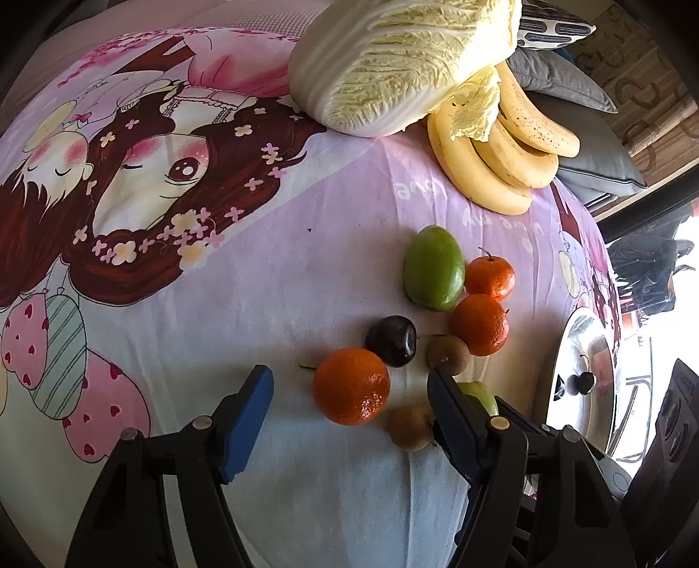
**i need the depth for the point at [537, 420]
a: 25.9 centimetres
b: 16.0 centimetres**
b

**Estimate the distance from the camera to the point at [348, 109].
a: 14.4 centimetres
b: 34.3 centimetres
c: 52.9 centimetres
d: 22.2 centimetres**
a

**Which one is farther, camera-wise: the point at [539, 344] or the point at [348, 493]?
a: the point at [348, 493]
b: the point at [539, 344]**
b

